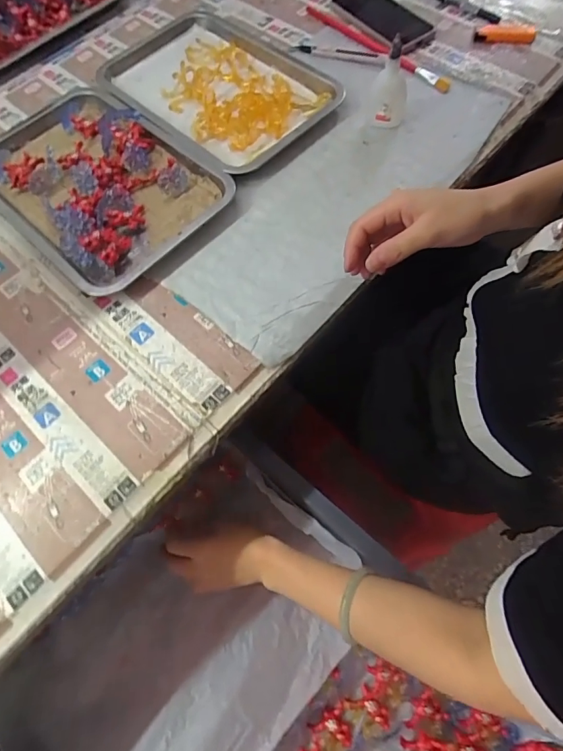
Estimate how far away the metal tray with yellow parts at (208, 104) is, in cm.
58.1
